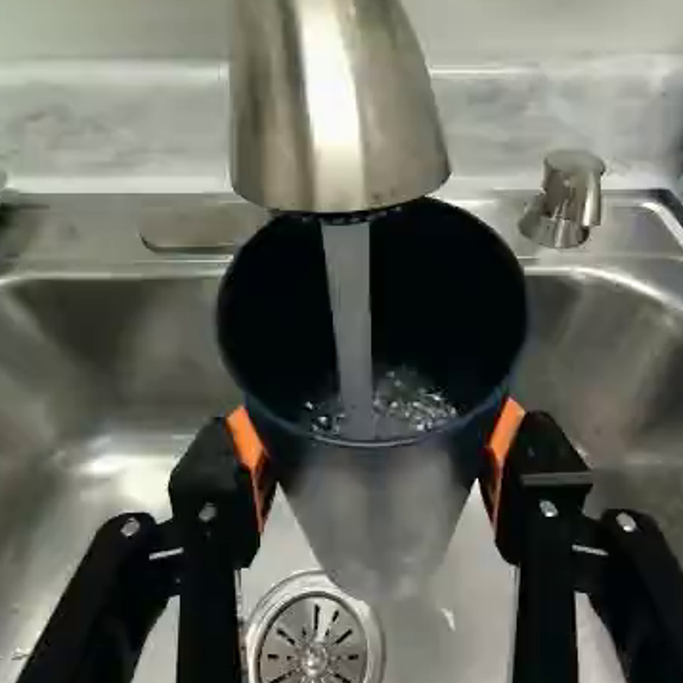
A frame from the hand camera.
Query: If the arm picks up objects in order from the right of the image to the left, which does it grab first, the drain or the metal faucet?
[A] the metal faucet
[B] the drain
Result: A
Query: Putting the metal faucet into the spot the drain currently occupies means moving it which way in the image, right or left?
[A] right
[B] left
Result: B
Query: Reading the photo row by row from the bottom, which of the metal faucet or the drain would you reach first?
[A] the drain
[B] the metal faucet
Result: A
